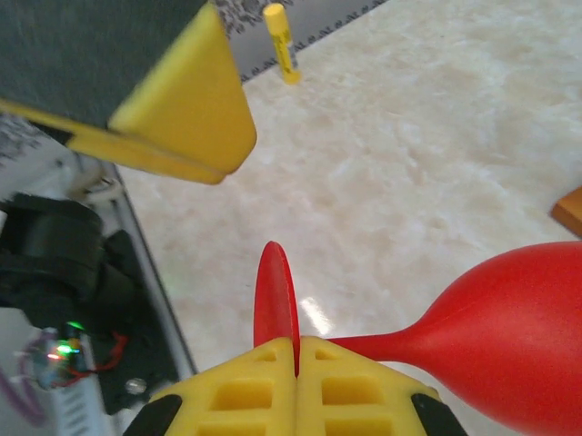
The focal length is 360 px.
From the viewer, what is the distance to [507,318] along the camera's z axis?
0.118 metres

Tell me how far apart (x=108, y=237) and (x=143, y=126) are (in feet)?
1.311

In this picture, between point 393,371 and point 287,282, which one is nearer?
point 393,371

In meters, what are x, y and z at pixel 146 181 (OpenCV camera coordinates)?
(-0.193, -0.055, 0.478)

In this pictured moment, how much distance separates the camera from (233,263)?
0.375 metres

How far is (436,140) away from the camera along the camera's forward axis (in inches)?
15.77

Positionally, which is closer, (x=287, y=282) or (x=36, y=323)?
(x=287, y=282)

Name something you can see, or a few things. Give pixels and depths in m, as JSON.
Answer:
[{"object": "bowl", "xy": [518, 336], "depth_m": 0.115}]

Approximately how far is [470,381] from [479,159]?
12.17 inches

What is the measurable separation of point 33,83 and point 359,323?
0.949ft

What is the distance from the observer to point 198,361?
1.067 ft

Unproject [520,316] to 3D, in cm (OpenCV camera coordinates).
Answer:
(7.6, 3.1, 11.7)

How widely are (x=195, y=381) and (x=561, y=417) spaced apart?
11.6cm

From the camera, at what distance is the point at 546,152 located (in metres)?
0.359

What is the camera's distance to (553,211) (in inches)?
12.39

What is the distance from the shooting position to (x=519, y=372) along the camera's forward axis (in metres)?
0.115

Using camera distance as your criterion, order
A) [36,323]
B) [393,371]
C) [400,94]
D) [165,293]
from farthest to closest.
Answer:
[400,94], [165,293], [36,323], [393,371]

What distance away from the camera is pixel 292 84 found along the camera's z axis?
1.702 feet
